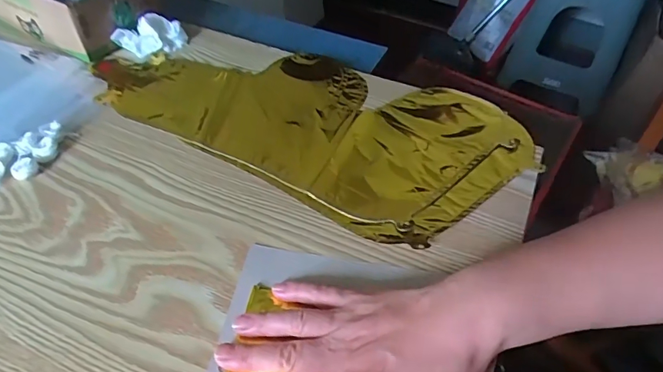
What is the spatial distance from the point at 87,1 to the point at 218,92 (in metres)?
0.183

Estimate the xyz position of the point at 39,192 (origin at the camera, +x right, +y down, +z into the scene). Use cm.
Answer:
(-25.6, 0.6, 39.6)

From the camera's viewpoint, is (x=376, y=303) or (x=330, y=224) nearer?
(x=376, y=303)

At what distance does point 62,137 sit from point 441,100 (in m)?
0.386

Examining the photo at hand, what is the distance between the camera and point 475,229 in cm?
37.5

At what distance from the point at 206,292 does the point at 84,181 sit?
0.564 feet

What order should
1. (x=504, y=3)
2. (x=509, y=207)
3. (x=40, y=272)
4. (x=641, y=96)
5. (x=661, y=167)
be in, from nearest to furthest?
1. (x=40, y=272)
2. (x=509, y=207)
3. (x=661, y=167)
4. (x=641, y=96)
5. (x=504, y=3)

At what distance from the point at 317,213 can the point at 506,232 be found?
15.8 centimetres

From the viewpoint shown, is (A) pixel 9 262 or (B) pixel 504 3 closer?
(A) pixel 9 262

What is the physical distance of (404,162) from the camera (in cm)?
42.9

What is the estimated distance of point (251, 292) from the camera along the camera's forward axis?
32.8cm

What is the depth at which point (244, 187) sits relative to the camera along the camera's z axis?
403mm

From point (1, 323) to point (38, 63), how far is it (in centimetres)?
33.7

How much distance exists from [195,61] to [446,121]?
11.88 inches

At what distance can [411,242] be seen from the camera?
1.180 feet

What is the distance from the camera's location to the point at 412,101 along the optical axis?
491 mm

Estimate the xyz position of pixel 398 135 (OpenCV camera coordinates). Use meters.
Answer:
(0.066, -0.050, 0.445)

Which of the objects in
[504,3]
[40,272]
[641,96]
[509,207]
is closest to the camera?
[40,272]

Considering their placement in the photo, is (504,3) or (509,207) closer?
(509,207)

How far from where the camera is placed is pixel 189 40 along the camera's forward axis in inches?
22.72

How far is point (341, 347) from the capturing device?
0.281m

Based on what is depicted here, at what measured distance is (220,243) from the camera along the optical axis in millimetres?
363

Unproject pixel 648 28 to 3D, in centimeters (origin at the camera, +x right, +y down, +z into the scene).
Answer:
(116.8, -58.0, 166.4)
